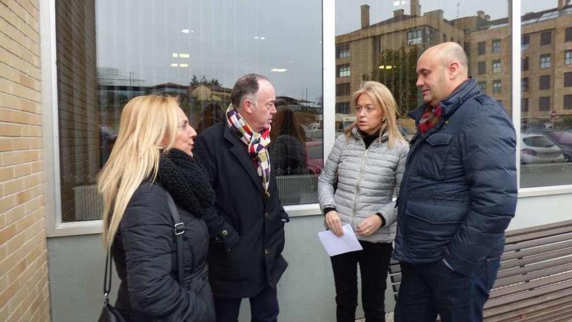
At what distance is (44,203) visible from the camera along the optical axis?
2783mm

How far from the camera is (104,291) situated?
1.90 metres

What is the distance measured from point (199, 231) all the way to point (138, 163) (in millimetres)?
369

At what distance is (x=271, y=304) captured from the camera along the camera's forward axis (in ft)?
8.61

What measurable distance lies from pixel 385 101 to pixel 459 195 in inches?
32.5

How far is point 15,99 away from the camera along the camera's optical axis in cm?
235

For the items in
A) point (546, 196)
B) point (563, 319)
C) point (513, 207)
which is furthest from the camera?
point (546, 196)

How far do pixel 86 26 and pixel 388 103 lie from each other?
2.13m

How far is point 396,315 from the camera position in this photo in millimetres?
2400

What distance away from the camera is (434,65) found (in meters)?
2.14

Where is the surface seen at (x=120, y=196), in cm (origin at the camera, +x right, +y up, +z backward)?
(-60, -13, -163)

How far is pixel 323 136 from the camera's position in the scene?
145 inches

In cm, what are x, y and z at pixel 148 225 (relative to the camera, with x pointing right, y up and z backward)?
(-49, -23, -159)

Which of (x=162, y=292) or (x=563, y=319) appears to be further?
(x=563, y=319)

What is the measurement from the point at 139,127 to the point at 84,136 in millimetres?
1492

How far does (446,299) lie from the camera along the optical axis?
2.10 metres

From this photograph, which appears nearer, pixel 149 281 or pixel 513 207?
pixel 149 281

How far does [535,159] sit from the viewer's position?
178 inches

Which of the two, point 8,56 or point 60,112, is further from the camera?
point 60,112

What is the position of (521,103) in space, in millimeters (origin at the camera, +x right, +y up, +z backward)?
(2308, 567, -4371)

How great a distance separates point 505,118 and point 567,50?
3.34 metres

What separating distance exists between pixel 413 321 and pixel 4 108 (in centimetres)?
233

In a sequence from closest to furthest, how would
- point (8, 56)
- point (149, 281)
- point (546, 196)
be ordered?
point (149, 281) → point (8, 56) → point (546, 196)
